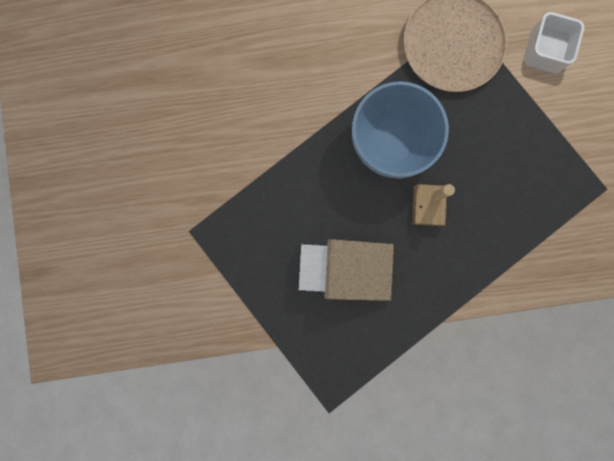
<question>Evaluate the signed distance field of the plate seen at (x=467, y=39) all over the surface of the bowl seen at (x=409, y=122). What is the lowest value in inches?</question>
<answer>about 2 inches</answer>
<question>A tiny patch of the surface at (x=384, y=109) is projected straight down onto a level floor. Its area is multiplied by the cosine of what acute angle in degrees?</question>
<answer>about 51 degrees</answer>
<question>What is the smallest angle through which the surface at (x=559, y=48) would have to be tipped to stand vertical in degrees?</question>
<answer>about 90 degrees</answer>
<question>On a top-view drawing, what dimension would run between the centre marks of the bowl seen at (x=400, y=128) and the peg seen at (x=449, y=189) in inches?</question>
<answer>about 5 inches</answer>
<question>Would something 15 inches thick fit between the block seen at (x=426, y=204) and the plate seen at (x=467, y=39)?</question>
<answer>no</answer>
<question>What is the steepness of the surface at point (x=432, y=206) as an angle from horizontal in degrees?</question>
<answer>about 1 degree</answer>
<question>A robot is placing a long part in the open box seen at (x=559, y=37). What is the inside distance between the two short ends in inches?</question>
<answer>about 3 inches</answer>
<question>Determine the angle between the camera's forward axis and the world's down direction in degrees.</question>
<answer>about 3 degrees</answer>
